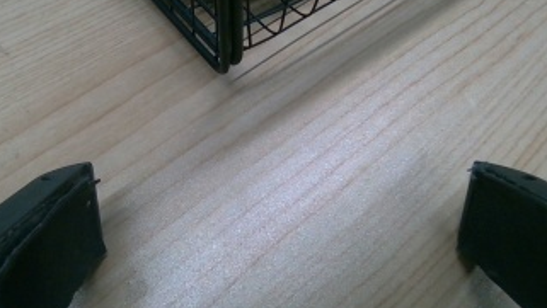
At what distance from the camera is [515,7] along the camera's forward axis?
14.4 cm

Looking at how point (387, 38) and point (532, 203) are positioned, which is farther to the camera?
point (387, 38)

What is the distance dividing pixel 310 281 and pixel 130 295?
46 mm

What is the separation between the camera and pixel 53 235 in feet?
0.211

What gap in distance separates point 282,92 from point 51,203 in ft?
0.251

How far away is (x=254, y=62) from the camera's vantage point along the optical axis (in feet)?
0.411

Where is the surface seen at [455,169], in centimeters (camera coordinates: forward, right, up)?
(11.2, 5.3, -0.4)

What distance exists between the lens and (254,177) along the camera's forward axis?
106mm

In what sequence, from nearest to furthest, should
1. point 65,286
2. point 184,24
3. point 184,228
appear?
point 65,286 → point 184,228 → point 184,24

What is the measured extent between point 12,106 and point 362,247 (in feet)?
0.376

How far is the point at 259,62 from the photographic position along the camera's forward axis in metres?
0.125

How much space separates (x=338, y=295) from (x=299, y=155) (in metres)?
0.040

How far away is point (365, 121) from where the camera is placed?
4.61 inches

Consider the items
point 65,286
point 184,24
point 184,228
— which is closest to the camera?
point 65,286

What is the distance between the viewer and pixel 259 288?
0.093m

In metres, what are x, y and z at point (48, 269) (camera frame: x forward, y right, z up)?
(0.063, -0.041, -0.021)

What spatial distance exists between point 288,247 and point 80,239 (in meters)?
0.051

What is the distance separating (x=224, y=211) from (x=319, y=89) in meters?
0.051

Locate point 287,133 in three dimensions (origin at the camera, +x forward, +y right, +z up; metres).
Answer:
(0.114, 0.004, 0.006)

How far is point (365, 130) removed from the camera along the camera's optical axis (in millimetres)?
116

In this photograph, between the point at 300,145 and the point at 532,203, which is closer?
the point at 532,203

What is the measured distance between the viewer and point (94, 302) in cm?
8.8
